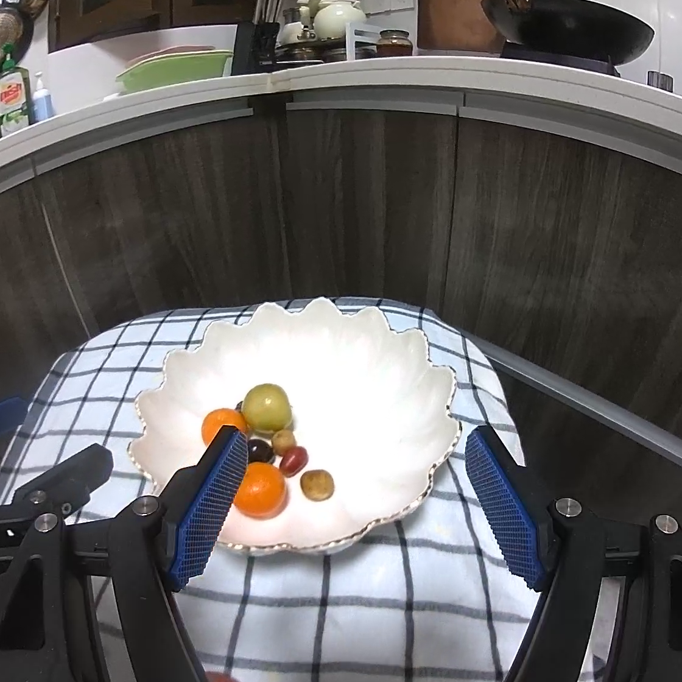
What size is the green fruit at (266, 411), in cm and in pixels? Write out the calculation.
True size ≈ 4.3 cm
Endpoints: (266, 383), (266, 431)
Size in the image = 431 − 383 = 48 px
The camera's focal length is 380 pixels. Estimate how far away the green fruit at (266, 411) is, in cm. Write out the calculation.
Distance = focal length × true size / size in the image = 380 × 4.3 / 48 = 34.0 cm
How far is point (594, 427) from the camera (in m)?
0.45
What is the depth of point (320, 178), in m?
0.62
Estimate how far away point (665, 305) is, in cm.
31.5
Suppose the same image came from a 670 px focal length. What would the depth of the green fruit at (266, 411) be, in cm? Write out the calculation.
Distance = focal length × true size / size in the image = 670 × 4.3 / 48 = 60.0 cm
